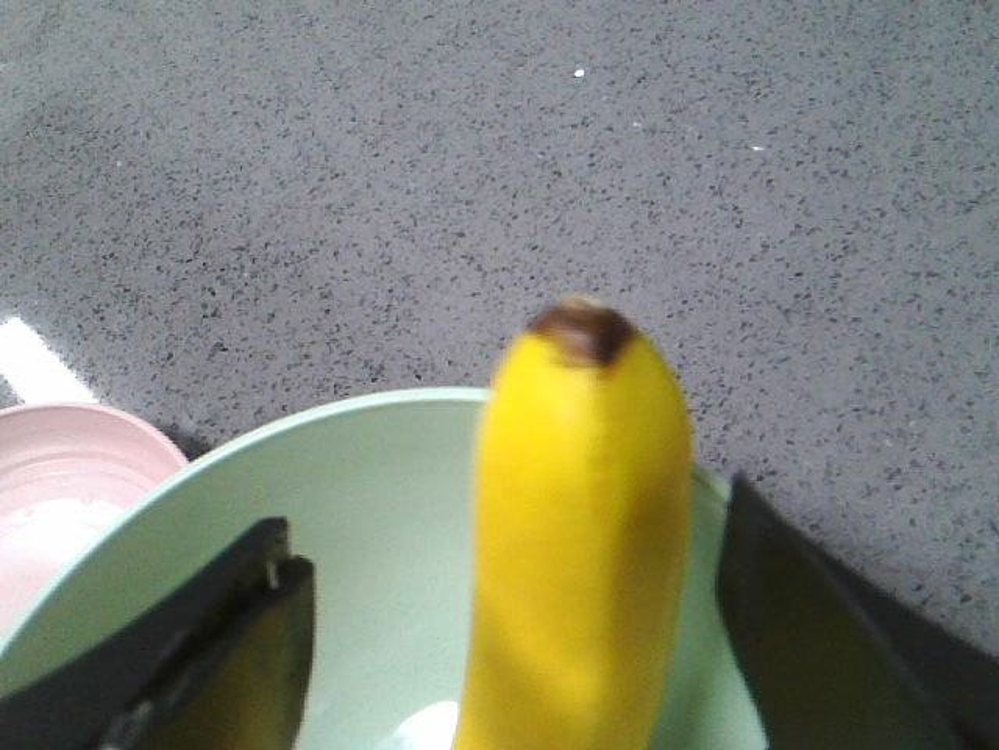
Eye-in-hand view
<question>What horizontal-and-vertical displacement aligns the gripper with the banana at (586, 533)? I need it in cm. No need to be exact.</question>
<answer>right by 1 centimeter / up by 1 centimeter</answer>
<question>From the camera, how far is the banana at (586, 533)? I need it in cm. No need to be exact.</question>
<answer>roughly 11 centimeters</answer>
